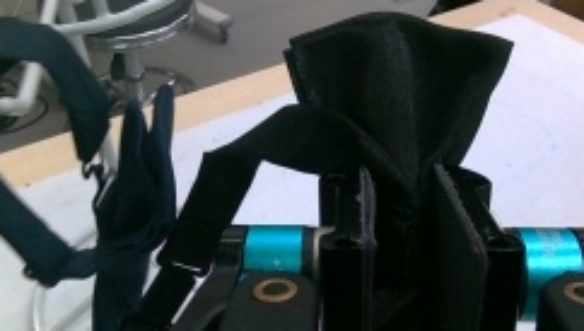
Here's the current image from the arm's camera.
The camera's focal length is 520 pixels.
Estimate depth: the dark cloth near [399, 90].
Options: 1.8 in | 1.0 in | 3.4 in
Answer:
3.4 in
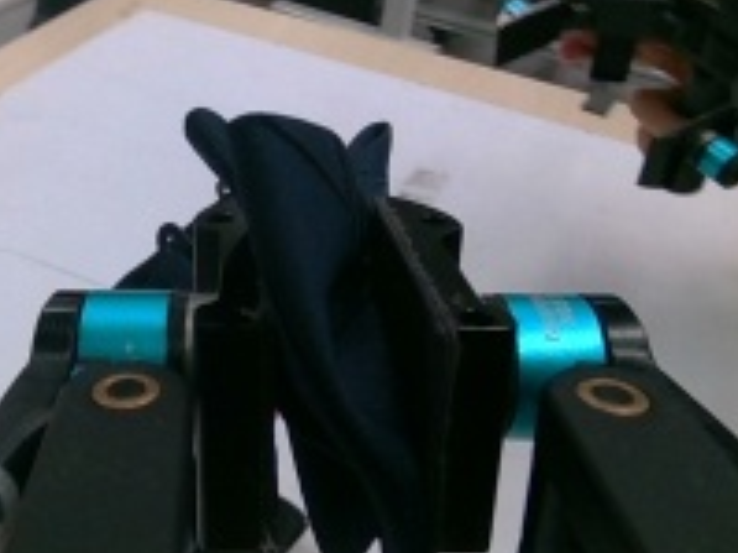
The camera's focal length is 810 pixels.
Estimate depth: the spot at pixel [465, 53].
Options: 88.3 in | 131.3 in
Answer:
88.3 in
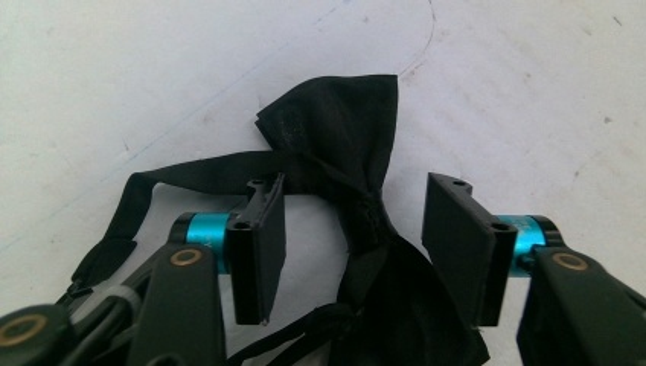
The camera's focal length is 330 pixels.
Estimate depth: the spot at pixel [130, 217].
Options: 7.6 in | 14.5 in | 4.0 in
Answer:
4.0 in
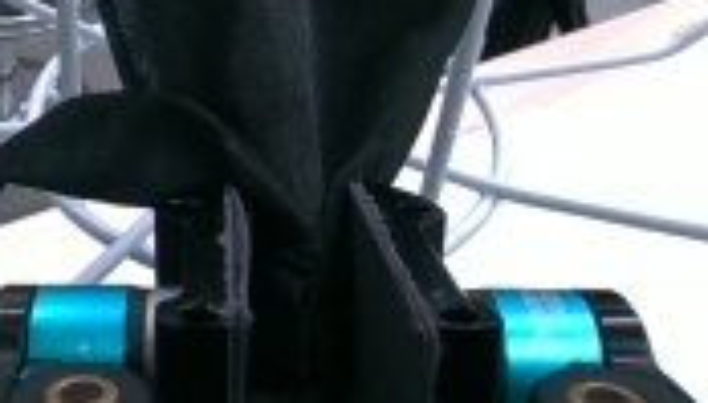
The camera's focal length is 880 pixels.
Estimate depth: the black cloth strip near [270, 63].
Options: 6.7 in | 9.4 in | 3.4 in | 4.8 in
Answer:
3.4 in
